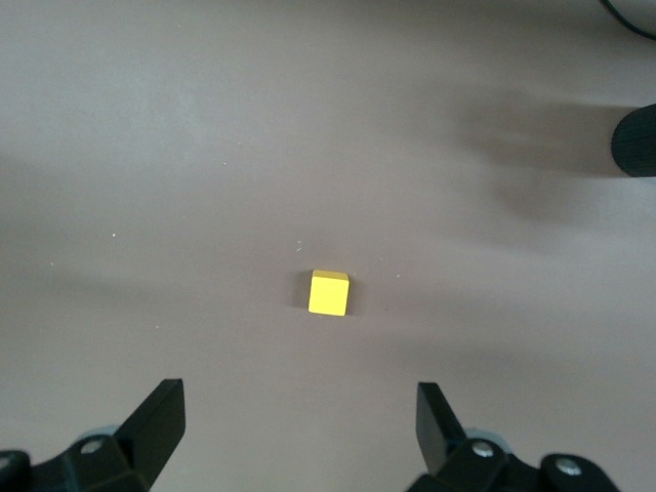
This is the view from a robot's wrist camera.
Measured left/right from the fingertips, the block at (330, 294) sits 0.014 metres right.
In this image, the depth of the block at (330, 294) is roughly 0.528 metres.
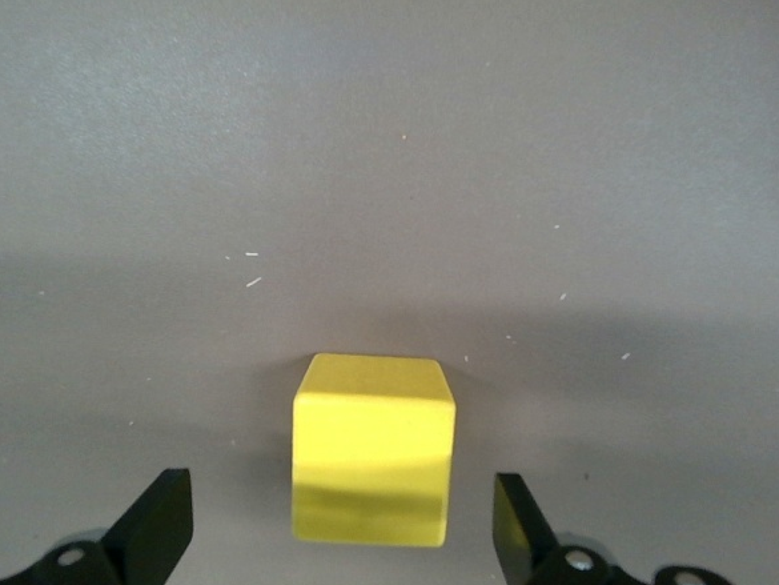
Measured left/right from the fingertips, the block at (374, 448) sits 0.009 metres right.
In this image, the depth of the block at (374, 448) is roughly 0.158 metres.
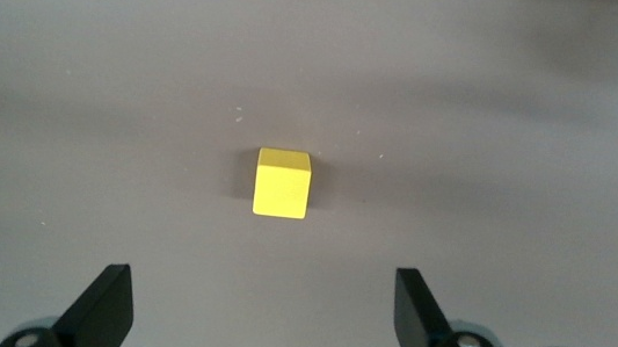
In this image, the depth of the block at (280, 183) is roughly 0.412 metres.
